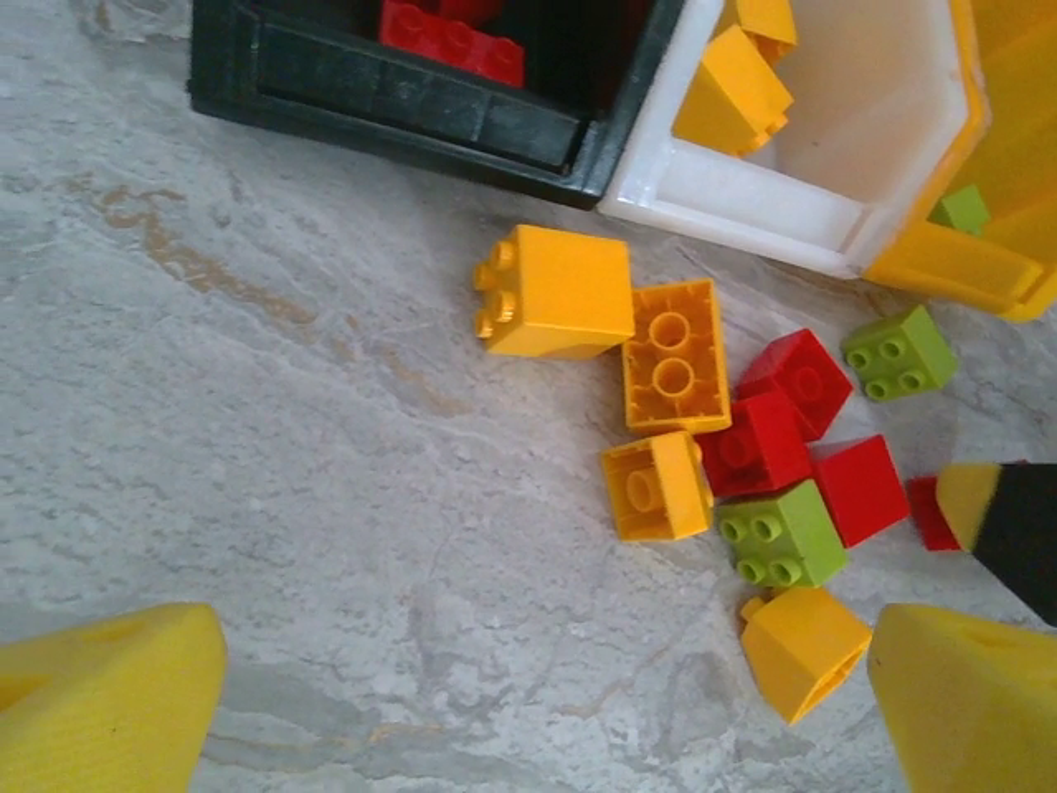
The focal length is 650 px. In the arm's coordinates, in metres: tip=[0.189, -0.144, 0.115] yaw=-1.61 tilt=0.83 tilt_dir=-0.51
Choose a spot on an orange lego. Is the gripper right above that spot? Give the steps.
Orange lego: pixel (677, 389)
Where the gripper would land: (382, 611)
Offset right in the picture ≈ 0.090 m
Offset up in the picture ≈ 0.072 m
Picture right, in the arm's axes = (cos(yaw), sin(yaw)) = (cos(-1.61), sin(-1.61)) = (-0.039, -0.999)
Picture up, in the arm's axes = (-sin(yaw), cos(yaw)) = (0.999, -0.039)
Move = offset right × picture right + offset up × picture up = 0.090 × (-0.039, -0.999) + 0.072 × (0.999, -0.039) = (0.068, -0.093) m
Goal = tip + move = (0.189, -0.144) + (0.068, -0.093) = (0.257, -0.237) m
Length of the move = √(0.068² + (-0.093)²) = 0.115 m
Lined up (within 0.02 m)? 0.115 ≥ 0.02, so no
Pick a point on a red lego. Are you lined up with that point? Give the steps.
Red lego: pixel (795, 364)
Where the gripper would land: (382, 611)
Offset right in the picture ≈ 0.145 m
Offset up in the picture ≈ 0.088 m
Picture right, in the arm's axes = (cos(yaw), sin(yaw)) = (cos(-1.61), sin(-1.61)) = (-0.039, -0.999)
Picture up, in the arm's axes = (-sin(yaw), cos(yaw)) = (0.999, -0.039)
Move = offset right × picture right + offset up × picture up = 0.145 × (-0.039, -0.999) + 0.088 × (0.999, -0.039) = (0.082, -0.148) m
Goal = tip + move = (0.189, -0.144) + (0.082, -0.148) = (0.271, -0.292) m
Length of the move = √(0.082² + (-0.148)²) = 0.169 m
Lined up (within 0.02 m)? 0.169 ≥ 0.02, so no
